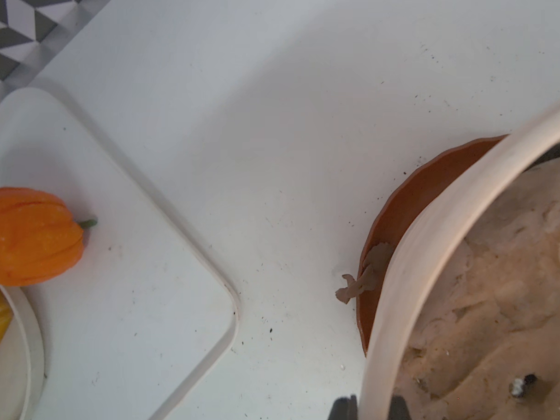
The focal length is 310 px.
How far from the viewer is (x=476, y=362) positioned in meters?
0.102

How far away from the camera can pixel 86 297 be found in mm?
282

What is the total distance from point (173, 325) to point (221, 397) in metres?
0.063

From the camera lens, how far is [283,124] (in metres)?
0.236

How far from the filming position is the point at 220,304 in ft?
0.806

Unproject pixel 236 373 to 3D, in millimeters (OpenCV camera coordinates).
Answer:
(-31, 117, 241)

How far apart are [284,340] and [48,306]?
201 mm

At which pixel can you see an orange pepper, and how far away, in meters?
[14,236], 0.239 meters

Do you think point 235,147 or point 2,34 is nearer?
point 235,147

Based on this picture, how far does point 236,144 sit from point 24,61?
0.218m

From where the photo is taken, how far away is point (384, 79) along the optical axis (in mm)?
214

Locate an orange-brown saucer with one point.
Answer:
(408, 204)

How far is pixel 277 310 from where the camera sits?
0.762ft

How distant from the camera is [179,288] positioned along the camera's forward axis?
25.7 cm

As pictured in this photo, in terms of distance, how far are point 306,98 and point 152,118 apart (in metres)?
0.125

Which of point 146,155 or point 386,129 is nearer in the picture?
point 386,129

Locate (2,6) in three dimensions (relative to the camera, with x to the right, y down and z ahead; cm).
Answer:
(-21.3, -15.0, 29.9)

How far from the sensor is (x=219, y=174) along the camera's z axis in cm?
25.0

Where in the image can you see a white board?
(110, 295)
